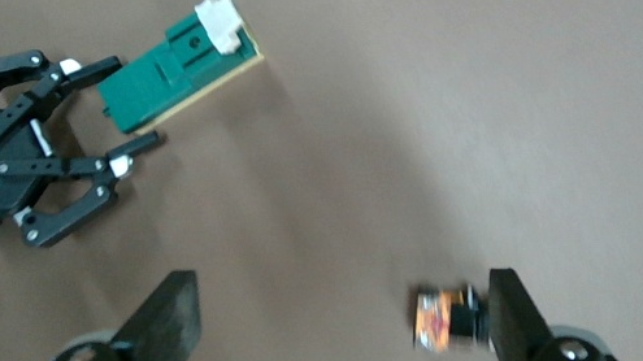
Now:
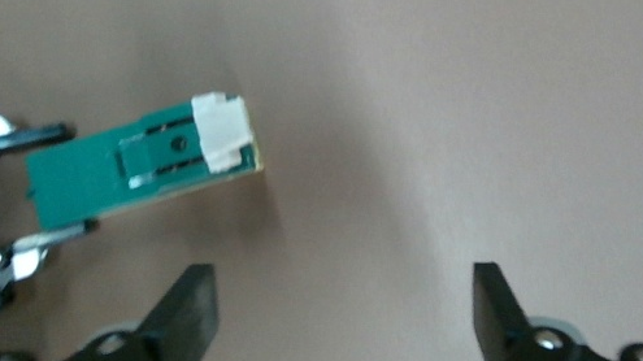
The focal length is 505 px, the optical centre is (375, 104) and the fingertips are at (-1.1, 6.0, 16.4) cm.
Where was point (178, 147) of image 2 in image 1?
[194, 44]
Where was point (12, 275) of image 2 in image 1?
[113, 175]
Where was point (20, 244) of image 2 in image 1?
[112, 153]
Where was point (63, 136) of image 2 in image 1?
[118, 65]
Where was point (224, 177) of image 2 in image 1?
[236, 66]
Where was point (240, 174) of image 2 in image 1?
[248, 63]
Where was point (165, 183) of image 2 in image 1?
[192, 72]
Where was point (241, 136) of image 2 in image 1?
[233, 21]
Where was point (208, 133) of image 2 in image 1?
[211, 26]
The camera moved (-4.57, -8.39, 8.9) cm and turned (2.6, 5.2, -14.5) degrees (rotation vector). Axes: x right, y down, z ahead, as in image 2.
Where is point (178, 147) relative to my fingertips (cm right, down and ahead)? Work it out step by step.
In image 1: (194, 44)
Lens distortion: small
Corrected for the turn = (194, 44) rotated by (-2.6, -5.2, 14.5) degrees = (161, 15)
Disparity in y = 15 - 147 = -132 px
Pixels from centre = 15 - 104 = -89 px
Depth = (focal length * move down - pixels from centre * move ahead) / disparity = (505 * (-8.39) - (-89) * 8.9) / (-132) = (-4236.95 - (-792.1)) / (-132) = -3444.85 / (-132) = 26.1 cm
Right of the camera = (x - centre x) * depth / focal length = (178 - 375) * 26.1 / 505 = -10.2 cm
Down from the camera = (y - centre y) * depth / focal length = (147 - 104) * 26.1 / 505 = 2.2 cm
From the fingertips = (right, down, depth) - fingertips = (-10.2, 2.2, 26.1) - (-1.1, 6.0, 16.4) = (-9.1, -3.8, 9.7) cm
If I closed now, would that point be between the fingertips? no
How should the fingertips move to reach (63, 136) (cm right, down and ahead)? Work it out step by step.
In image 1: (118, 65)
Lens distortion: small
Corrected for the turn = (118, 65) rotated by (-2.6, -5.2, 14.5) degrees = (76, 14)
Disparity in y = 14 - 136 = -122 px
Pixels from centre = 14 - 104 = -90 px
Depth = (focal length * move down - pixels from centre * move ahead) / disparity = (505 * (-8.39) - (-90) * 8.9) / (-122) = (-4236.95 - (-801)) / (-122) = -3435.95 / (-122) = 28.2 cm
Right of the camera ~ -17.6 cm
Down from the camera ~ 1.8 cm
From the fingertips = (right, down, depth) - fingertips = (-17.6, 1.8, 28.2) - (-1.1, 6.0, 16.4) = (-16.5, -4.2, 11.8) cm
If I closed now, would that point be between the fingertips? no
